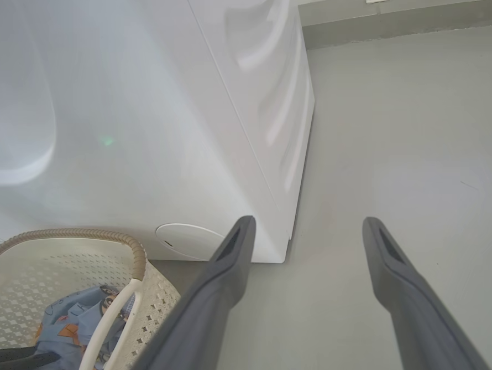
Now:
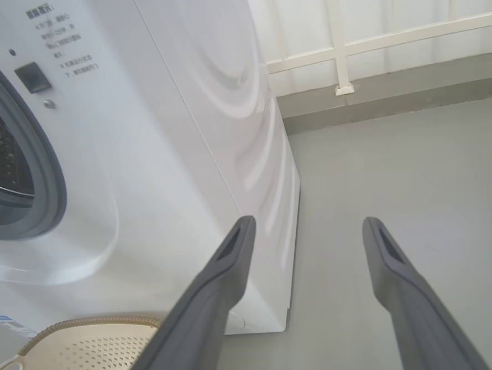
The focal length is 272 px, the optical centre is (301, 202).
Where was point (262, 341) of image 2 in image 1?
[257, 272]
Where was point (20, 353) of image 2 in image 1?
out of view
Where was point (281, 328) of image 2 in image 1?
[281, 259]
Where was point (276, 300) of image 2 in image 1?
[275, 227]
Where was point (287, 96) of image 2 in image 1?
[308, 4]
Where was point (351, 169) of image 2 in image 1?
[377, 91]
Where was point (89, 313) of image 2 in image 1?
[58, 225]
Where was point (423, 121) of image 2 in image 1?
[470, 41]
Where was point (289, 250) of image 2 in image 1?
[296, 174]
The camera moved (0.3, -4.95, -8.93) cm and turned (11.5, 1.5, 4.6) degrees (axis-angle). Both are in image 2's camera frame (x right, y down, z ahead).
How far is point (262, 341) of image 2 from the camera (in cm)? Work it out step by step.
In image 1: (257, 272)
Lens distortion: small
Without the rotation = (257, 272) rotated by (-11.5, -1.5, -4.6) degrees = (254, 339)
Parallax in x = 254 − 262 = -8 px, too small to triangulate
Depth by eye ≈ 47.2 cm
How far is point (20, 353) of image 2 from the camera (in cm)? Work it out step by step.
In image 1: out of view, so can't triangulate
Depth by eye ≈ 39.9 cm
